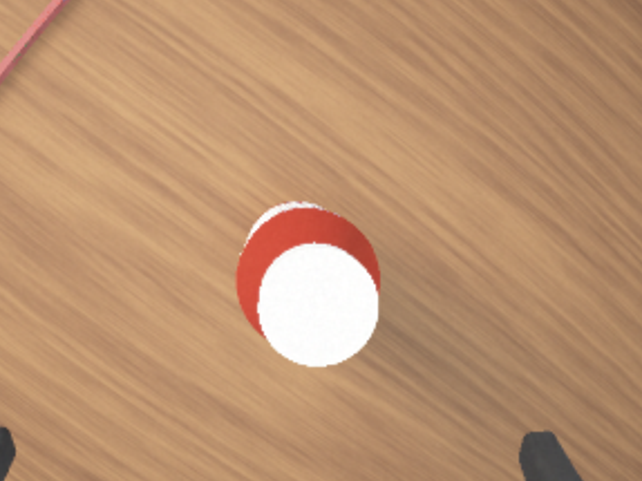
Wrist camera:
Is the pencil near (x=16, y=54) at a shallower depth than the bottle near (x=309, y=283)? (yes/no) no
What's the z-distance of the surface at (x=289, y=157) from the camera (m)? 0.305 metres
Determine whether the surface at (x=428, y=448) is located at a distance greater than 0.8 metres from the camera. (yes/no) no
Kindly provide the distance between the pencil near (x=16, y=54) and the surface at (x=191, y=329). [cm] 15.9 centimetres
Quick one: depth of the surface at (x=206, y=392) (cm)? 31.1 centimetres
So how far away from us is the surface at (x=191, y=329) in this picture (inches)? 12.1 inches
